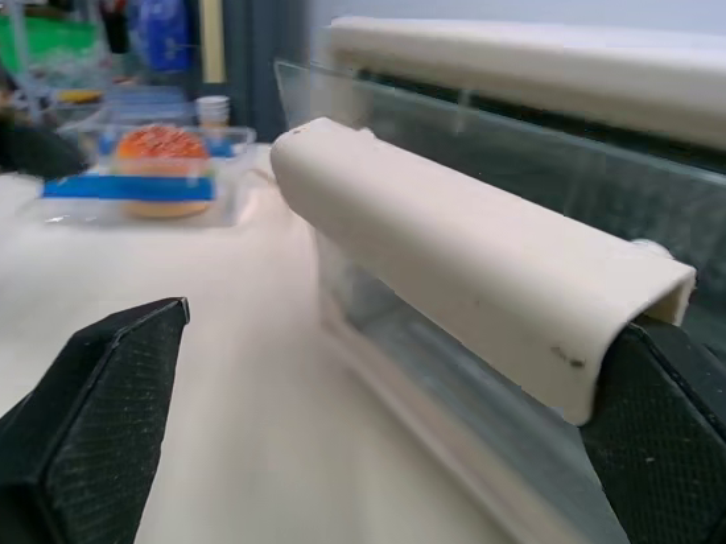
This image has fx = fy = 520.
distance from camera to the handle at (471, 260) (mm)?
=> It's about 96 millimetres away.
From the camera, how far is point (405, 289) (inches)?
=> About 4.7 inches.
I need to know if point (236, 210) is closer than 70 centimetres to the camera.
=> yes
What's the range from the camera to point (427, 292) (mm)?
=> I'd estimate 111 millimetres.
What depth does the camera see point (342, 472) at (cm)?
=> 24.4 centimetres.
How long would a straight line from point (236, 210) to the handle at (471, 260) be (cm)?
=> About 42.5 centimetres apart.
